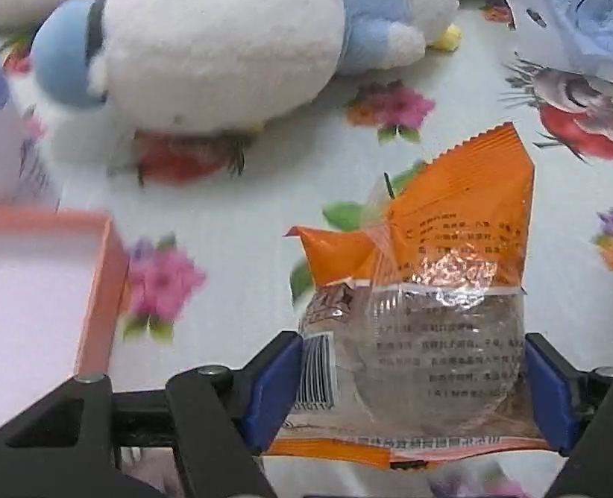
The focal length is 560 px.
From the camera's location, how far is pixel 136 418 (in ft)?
0.306

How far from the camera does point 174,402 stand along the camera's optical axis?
92mm

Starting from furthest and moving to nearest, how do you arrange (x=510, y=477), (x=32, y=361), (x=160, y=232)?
(x=160, y=232)
(x=32, y=361)
(x=510, y=477)

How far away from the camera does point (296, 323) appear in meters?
0.242

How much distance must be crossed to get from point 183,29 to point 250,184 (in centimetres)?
9.1

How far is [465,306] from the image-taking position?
0.431 feet

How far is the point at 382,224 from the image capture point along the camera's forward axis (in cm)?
15.5

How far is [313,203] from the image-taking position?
28.4cm

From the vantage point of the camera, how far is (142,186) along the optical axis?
0.296 metres

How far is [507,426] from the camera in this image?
120mm

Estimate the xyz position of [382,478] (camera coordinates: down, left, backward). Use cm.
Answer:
(8.6, -2.5, -19.5)

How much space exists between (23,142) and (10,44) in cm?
22.1

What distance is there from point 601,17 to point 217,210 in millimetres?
326

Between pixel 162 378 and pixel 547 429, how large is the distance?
0.169 metres

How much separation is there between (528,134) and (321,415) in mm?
248

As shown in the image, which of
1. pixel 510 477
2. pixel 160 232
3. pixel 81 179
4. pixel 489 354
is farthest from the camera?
pixel 81 179

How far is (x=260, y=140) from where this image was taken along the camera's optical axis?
315mm

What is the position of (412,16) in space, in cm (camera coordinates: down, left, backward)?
(-13.1, -5.6, -29.1)

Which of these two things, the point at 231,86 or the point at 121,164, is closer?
the point at 231,86

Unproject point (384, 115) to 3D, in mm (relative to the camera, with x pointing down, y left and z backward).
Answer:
(-80, -46, -325)

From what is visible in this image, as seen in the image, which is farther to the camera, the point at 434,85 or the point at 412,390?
the point at 434,85

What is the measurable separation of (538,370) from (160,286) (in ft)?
0.617

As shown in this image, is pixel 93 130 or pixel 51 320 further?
pixel 93 130
